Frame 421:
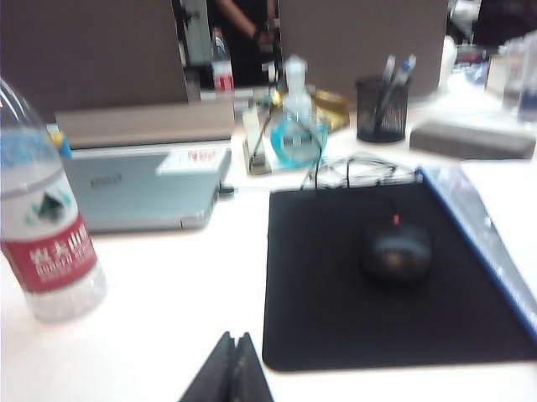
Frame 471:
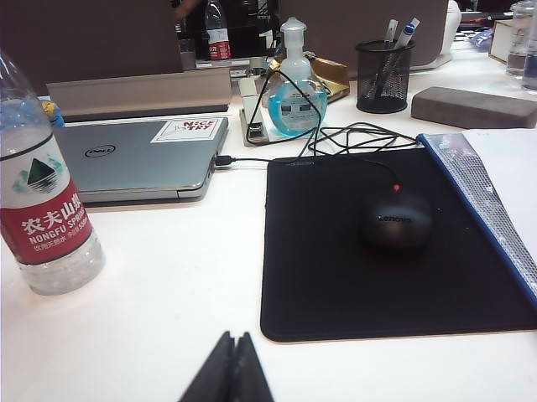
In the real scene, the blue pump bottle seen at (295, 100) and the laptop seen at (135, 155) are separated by 23 centimetres, point to point.
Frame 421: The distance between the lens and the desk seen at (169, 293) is 35 centimetres.
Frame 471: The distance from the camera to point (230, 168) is 50 centimetres.
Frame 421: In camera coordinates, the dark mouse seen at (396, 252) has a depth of 32 centimetres.
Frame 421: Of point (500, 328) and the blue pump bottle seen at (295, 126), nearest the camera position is point (500, 328).
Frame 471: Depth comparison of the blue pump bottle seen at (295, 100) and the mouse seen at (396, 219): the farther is the blue pump bottle.
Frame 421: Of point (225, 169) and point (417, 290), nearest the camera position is point (417, 290).
